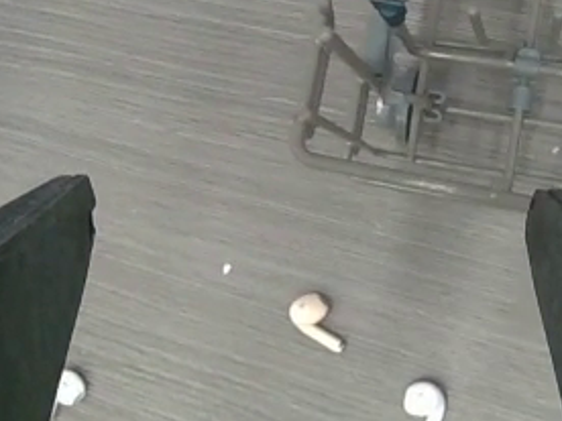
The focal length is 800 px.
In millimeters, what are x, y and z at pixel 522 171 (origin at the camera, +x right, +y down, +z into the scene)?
(113, -18, 371)

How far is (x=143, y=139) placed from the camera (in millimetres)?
434

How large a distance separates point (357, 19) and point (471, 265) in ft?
0.443

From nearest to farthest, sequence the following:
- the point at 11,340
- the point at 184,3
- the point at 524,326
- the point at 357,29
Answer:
the point at 11,340 < the point at 524,326 < the point at 357,29 < the point at 184,3

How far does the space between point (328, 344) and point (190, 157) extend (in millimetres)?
121

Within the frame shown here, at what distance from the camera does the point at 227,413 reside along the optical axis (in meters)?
0.409

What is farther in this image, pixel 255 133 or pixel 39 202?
pixel 255 133

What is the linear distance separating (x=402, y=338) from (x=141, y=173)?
162 mm

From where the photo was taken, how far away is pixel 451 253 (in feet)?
1.242

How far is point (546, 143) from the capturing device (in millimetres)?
367

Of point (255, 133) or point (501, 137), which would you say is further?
point (255, 133)

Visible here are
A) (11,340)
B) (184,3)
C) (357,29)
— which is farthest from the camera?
(184,3)

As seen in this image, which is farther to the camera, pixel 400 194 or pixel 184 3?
pixel 184 3

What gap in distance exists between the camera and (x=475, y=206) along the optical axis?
377mm

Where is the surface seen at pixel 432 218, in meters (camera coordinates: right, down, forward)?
(0.073, 0.003, 0.382)

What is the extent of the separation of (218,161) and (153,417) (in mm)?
133

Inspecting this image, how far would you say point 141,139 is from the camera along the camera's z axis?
43.4 cm

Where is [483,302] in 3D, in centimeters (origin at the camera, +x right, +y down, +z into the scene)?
(9.4, 4.2, 37.3)

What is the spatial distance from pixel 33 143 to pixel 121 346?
125 millimetres

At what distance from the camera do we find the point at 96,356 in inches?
17.08

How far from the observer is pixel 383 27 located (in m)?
0.314

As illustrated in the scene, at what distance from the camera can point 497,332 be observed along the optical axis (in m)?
0.370
